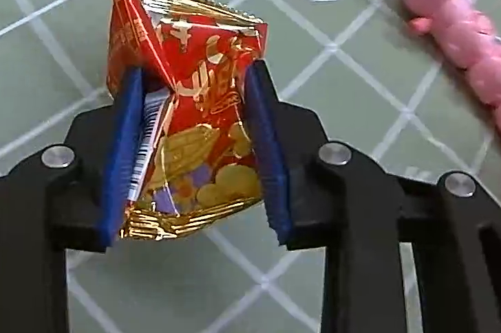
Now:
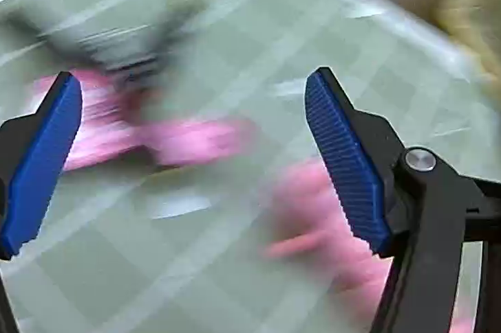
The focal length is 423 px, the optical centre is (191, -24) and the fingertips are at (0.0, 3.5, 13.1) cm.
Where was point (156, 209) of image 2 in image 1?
out of view
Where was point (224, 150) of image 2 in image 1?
out of view
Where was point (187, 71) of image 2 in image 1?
out of view
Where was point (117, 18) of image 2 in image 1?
out of view
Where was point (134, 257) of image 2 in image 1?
[298, 19]
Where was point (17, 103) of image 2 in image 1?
out of view
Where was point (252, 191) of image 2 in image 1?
out of view
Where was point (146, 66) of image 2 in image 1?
out of view
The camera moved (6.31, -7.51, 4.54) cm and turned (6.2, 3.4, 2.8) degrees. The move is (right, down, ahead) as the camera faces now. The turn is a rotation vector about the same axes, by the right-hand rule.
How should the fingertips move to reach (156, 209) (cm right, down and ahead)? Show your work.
In image 1: out of view, so can't triangulate
Depth by eye ≈ 17.0 cm
Right of the camera ≈ -1.6 cm
Down from the camera ≈ 10.6 cm
From the fingertips = (right, down, depth) − fingertips = (-1.6, 10.6, 17.0) − (0.0, 3.5, 13.1) = (-1.6, 7.1, 3.9) cm
Between the fingers? no
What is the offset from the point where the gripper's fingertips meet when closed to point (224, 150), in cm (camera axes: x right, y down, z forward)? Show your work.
In image 1: out of view, so can't triangulate
Depth by eye ≈ 18.1 cm
Right of the camera ≈ 1.5 cm
Down from the camera ≈ 8.0 cm
From the fingertips = (right, down, depth) − fingertips = (1.5, 8.0, 18.1) − (0.0, 3.5, 13.1) = (1.5, 4.5, 5.0) cm
Between the fingers? no
